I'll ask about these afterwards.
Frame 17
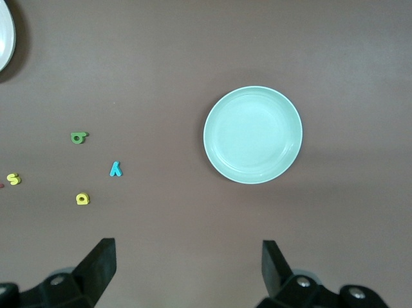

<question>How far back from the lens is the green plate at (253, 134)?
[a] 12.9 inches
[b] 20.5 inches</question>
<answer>b</answer>
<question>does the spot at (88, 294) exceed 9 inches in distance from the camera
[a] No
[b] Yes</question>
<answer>a</answer>
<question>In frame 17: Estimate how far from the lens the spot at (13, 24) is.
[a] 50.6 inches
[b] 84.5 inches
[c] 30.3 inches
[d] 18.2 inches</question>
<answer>d</answer>
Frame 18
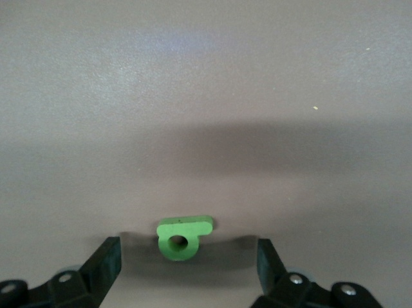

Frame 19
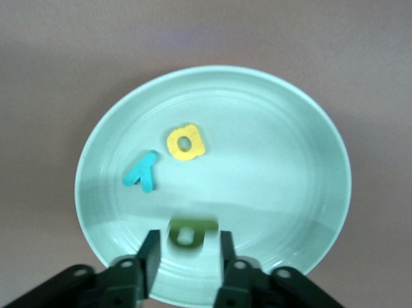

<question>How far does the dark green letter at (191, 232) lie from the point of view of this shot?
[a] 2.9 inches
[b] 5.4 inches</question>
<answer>b</answer>
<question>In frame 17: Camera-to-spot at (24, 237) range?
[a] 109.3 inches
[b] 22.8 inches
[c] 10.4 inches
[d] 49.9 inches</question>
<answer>b</answer>
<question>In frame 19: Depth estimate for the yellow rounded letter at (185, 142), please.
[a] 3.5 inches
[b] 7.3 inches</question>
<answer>b</answer>
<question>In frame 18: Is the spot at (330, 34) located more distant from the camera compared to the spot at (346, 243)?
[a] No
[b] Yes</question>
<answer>a</answer>
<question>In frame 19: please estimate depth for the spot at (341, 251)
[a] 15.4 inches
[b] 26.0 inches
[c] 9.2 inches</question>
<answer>c</answer>
